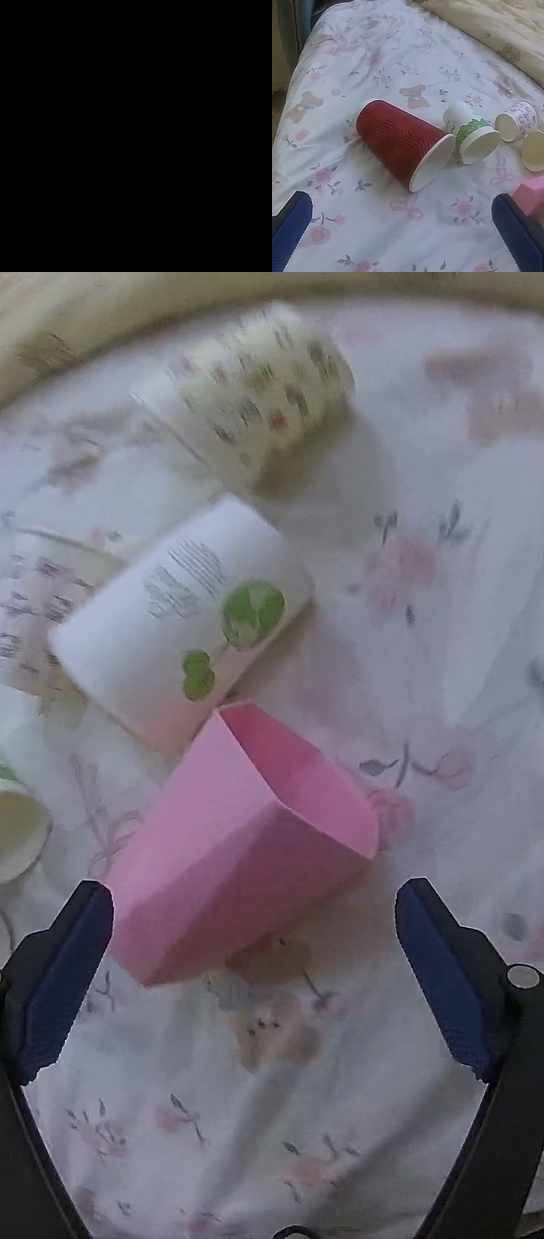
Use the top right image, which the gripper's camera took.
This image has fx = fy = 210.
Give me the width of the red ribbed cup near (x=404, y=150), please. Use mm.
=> About 74 millimeters across.
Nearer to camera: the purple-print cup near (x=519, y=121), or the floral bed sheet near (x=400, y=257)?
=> The floral bed sheet is nearer the lens.
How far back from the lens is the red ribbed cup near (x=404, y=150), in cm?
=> The depth is 24 centimeters.
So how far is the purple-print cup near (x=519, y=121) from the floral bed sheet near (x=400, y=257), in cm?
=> I get 28 centimeters.
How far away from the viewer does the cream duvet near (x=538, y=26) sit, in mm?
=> Its depth is about 683 millimeters.
